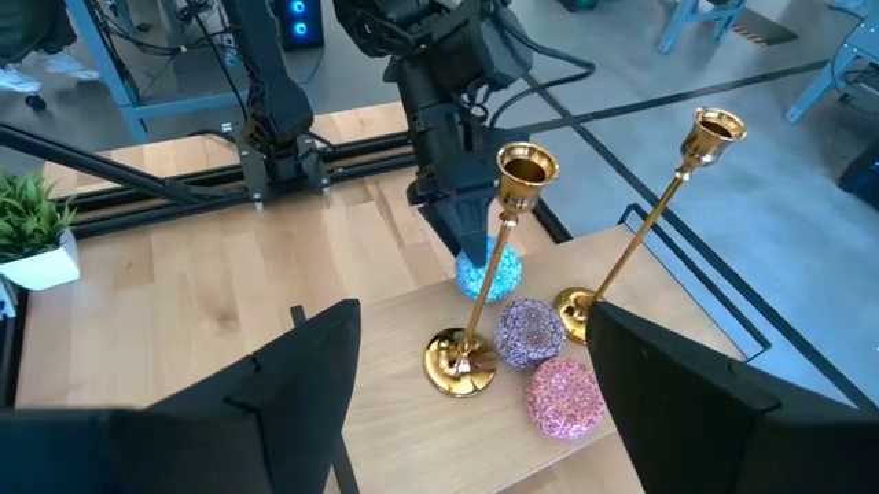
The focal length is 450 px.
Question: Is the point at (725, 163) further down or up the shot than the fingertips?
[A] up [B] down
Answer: A

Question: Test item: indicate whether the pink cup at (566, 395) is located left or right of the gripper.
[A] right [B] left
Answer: A

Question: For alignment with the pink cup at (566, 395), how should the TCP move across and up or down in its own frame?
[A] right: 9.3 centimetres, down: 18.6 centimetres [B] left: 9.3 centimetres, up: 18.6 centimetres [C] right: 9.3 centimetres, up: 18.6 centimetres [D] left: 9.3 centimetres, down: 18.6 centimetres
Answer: A

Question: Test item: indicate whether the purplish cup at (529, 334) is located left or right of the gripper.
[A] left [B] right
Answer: B

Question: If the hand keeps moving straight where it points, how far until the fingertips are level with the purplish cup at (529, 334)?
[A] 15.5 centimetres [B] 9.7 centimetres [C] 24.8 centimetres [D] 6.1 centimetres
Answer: C

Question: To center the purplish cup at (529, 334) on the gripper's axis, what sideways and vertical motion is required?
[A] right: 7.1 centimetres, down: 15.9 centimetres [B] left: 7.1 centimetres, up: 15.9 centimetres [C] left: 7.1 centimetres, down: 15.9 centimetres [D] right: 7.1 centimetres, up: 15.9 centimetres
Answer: A

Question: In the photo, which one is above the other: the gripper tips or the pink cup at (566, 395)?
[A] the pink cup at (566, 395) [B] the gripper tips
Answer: B

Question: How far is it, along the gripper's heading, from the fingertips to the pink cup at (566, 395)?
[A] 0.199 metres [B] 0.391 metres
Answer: A

